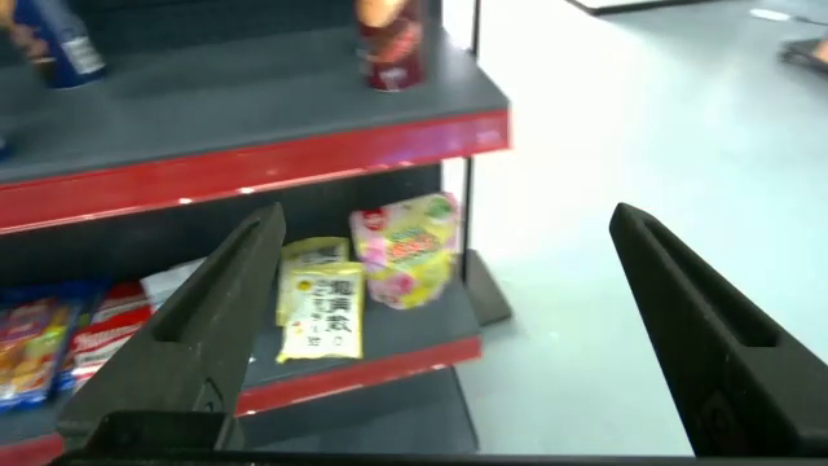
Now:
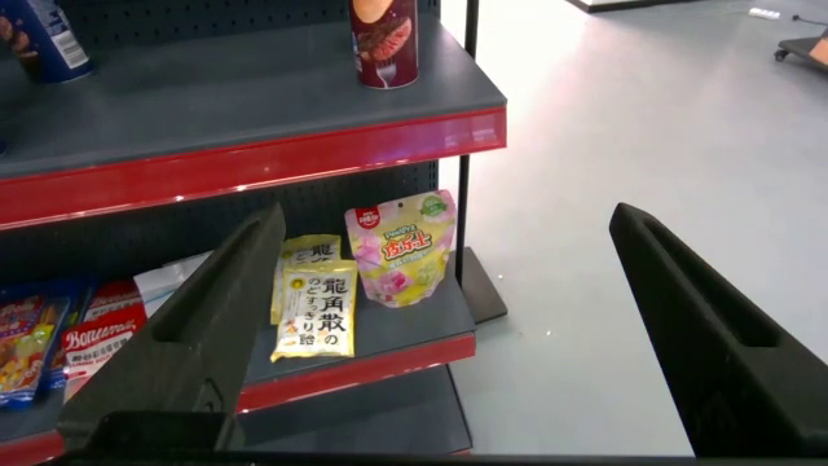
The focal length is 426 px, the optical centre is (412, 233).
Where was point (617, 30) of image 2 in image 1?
[623, 32]
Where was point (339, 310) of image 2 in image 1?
[345, 311]
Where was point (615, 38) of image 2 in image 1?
[620, 40]
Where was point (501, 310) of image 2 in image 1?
[505, 312]
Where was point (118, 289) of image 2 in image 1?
[127, 291]
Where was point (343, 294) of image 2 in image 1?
[349, 296]
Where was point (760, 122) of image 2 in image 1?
[768, 123]
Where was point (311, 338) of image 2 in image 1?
[317, 339]
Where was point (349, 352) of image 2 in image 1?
[356, 354]
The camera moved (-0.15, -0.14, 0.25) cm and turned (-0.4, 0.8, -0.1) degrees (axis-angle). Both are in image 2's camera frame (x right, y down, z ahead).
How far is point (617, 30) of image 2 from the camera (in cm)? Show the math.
Same point in image 1: (623, 32)
Lens distortion: small
Corrected for the turn = (623, 32) rotated by (0.4, -0.8, 0.1) degrees = (617, 30)
Parallax in x = 617 - 617 = 0 px, too small to triangulate
Depth ≈ 324.4 cm
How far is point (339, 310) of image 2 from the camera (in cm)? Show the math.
Same point in image 1: (345, 311)
Lens distortion: small
Corrected for the turn = (345, 311) rotated by (0.4, -0.8, 0.1) degrees = (339, 308)
Parallax in y = 308 - 310 = -2 px, too small to triangulate
Depth ≈ 73.9 cm
